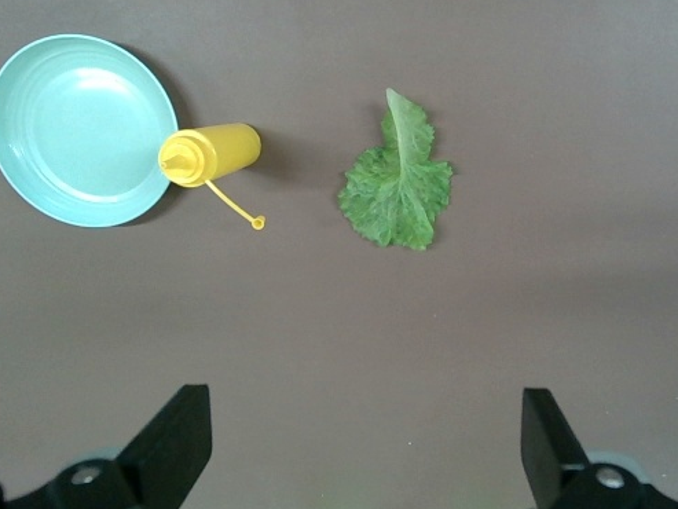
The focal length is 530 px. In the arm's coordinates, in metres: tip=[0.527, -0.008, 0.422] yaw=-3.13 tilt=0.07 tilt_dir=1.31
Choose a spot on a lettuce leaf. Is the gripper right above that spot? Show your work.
Lettuce leaf: pixel (392, 198)
Where the gripper would land: (399, 192)
Offset right in the picture ~ -0.008 m
Offset up in the picture ~ -0.007 m
Picture right, in the arm's axes = (cos(yaw), sin(yaw)) = (cos(-3.13), sin(-3.13)) = (-1.000, -0.012)
Picture up, in the arm's axes = (-sin(yaw), cos(yaw)) = (0.012, -1.000)
Move = offset right * picture right + offset up * picture up = -0.008 * (-1.000, -0.012) + (-0.007) * (0.012, -1.000) = (0.008, 0.007) m
Target = tip + move = (0.527, -0.008) + (0.008, 0.007) = (0.535, -0.001) m
Distance to move = sqrt(0.008**2 + 0.007**2) = 0.011 m
Lined up (within 0.02 m)? 0.011 < 0.02, so yes
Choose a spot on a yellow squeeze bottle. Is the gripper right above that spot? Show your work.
Yellow squeeze bottle: pixel (197, 157)
Where the gripper would land: (399, 192)
Offset right in the picture ~ -0.159 m
Offset up in the picture ~ 0.052 m
Picture right, in the arm's axes = (cos(yaw), sin(yaw)) = (cos(-3.13), sin(-3.13)) = (-1.000, -0.012)
Picture up, in the arm's axes = (-sin(yaw), cos(yaw)) = (0.012, -1.000)
Move = offset right * picture right + offset up * picture up = -0.159 * (-1.000, -0.012) + 0.052 * (0.012, -1.000) = (0.160, -0.050) m
Target = tip + move = (0.527, -0.008) + (0.160, -0.050) = (0.687, -0.058) m
Distance to move = sqrt(0.160**2 + (-0.050)**2) = 0.168 m
Lined up (within 0.02 m)? 0.168 >= 0.02, so no
